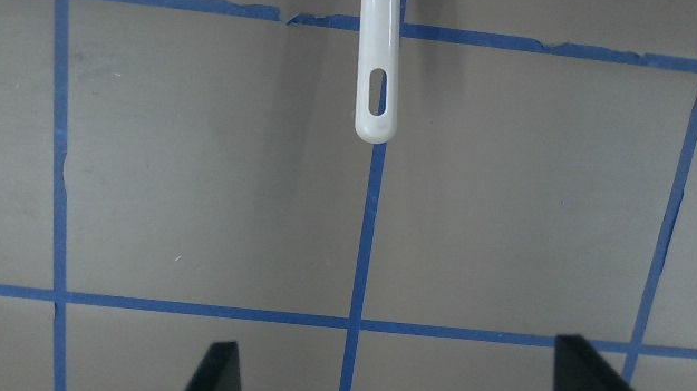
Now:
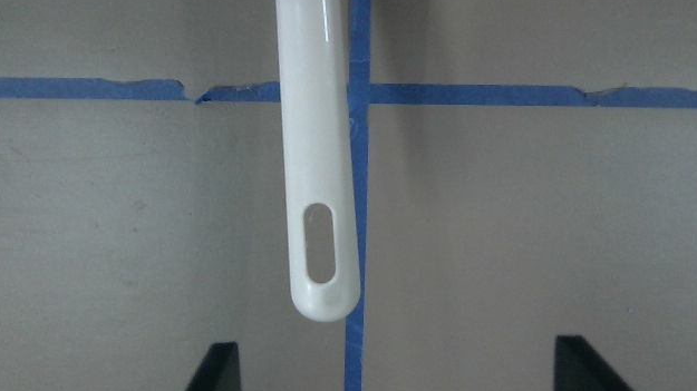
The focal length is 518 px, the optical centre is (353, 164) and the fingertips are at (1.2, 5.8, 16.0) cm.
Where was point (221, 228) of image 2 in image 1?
[290, 114]
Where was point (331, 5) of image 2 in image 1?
out of view
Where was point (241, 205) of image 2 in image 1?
[306, 98]
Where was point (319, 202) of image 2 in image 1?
[380, 68]
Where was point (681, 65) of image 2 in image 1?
[605, 32]
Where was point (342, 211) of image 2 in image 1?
[392, 75]
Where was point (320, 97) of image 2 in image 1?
[386, 9]
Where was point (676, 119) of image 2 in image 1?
[600, 68]
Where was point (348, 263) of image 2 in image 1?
[392, 106]
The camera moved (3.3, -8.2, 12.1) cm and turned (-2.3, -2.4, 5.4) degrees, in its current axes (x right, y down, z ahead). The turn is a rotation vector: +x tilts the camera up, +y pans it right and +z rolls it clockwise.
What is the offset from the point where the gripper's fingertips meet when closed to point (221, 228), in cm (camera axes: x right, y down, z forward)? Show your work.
Match in image 1: (290, 114)
Lens distortion: small
With the camera's turn undone = (290, 114) rotated by (2.3, 2.4, -5.4) degrees = (306, 98)
Parallax in y = 98 - 228 = -130 px
Pixels from centre = 98 - 164 = -66 px
Depth = (focal length × move down - pixels from centre × move ahead) / parallax = (518 × (-8.2) - (-66) × 12.1) / (-130) = (-4247.6 - (-798.6)) / (-130) = -3449 / (-130) = 26.5 cm
Right of the camera = (x - centre x) × depth / focal length = (221 - 353) × 26.5 / 518 = -6.8 cm
Down from the camera = (y - centre y) × depth / focal length = (228 - 164) × 26.5 / 518 = 3.3 cm
Offset = (right, down, depth) - fingertips = (-6.8, 3.3, 26.5) - (1.2, 5.8, 16.0) = (-8.0, -2.5, 10.5) cm
Between the fingers? no
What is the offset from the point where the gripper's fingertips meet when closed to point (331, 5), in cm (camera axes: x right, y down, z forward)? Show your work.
Match in image 1: out of view, so can't triangulate
Estimated depth ≈ 17.9 cm
Right of the camera = (x - centre x) × depth / focal length = (331 - 353) × 17.9 / 518 = -0.8 cm
Down from the camera = (y - centre y) × depth / focal length = (5 - 164) × 17.9 / 518 = -5.5 cm
Offset = (right, down, depth) - fingertips = (-0.8, -5.5, 17.9) - (1.2, 5.8, 16.0) = (-2.0, -11.3, 1.9) cm
Between the fingers? no
